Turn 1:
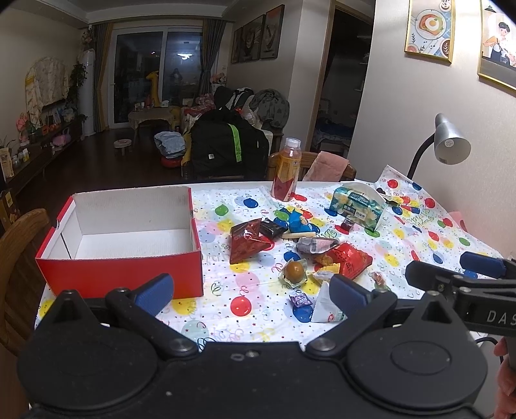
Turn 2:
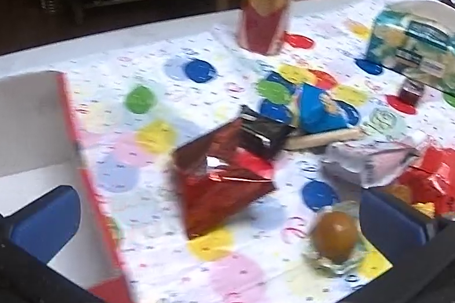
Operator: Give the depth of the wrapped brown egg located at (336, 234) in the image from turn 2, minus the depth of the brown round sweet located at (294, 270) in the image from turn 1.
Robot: -10.8 centimeters
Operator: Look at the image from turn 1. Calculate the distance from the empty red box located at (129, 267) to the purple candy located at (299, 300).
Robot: 28.7 centimeters
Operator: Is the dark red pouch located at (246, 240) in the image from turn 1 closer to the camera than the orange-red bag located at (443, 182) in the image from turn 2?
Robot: No
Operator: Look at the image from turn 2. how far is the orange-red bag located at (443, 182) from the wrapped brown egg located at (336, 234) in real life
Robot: 11.4 centimeters
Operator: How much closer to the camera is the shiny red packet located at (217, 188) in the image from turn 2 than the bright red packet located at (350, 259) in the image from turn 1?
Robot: 9.3 centimeters
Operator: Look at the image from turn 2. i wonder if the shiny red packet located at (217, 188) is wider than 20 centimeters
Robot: No
